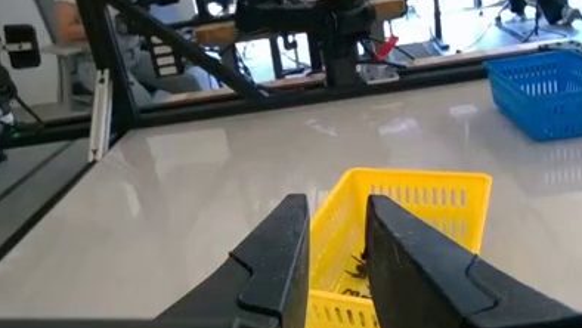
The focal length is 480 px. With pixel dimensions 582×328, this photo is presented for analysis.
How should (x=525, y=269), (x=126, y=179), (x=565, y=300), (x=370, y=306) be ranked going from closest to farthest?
(x=370, y=306), (x=565, y=300), (x=525, y=269), (x=126, y=179)

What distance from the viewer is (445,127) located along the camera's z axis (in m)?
0.608

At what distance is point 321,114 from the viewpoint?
74.2 centimetres

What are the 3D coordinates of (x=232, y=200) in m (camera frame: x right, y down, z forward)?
(-0.065, 0.040, 0.540)

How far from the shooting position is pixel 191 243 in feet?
1.562

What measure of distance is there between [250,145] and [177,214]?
18.1cm

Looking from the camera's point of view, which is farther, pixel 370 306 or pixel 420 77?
pixel 420 77

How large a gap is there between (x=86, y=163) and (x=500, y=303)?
29.90 inches

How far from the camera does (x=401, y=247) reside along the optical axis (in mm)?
82

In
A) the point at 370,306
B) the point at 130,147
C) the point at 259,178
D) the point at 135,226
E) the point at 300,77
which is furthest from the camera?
the point at 300,77

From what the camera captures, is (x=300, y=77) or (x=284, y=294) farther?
(x=300, y=77)

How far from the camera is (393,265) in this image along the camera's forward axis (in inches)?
3.36

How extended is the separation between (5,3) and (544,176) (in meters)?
3.745

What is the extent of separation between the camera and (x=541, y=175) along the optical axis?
461 millimetres

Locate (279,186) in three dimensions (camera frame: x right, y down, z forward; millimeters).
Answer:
(-13, 25, 549)

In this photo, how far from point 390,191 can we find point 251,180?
225mm

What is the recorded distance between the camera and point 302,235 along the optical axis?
0.085 m

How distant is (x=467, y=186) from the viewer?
14.04 inches

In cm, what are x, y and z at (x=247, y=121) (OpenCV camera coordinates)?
(-6.9, -6.8, 76.9)

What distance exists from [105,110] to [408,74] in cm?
48.9

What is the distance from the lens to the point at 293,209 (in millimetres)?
97

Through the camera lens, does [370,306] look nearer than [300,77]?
Yes

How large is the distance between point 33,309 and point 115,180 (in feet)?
0.823
